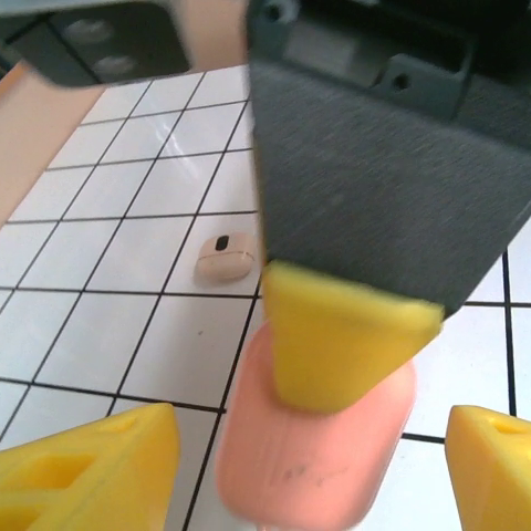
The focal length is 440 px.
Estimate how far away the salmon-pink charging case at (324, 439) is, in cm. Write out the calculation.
Real span ≈ 4.2 cm
Edge pixels: (227, 415), (391, 457)
Span in the image = √((391 − 227)² + (457 − 415)²) = 169 px
Depth = focal length × real span / span in the image = 440 × 4.2 / 169 = 10.9 cm
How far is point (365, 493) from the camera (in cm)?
11.0
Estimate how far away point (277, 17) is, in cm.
7.2
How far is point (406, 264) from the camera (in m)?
0.071
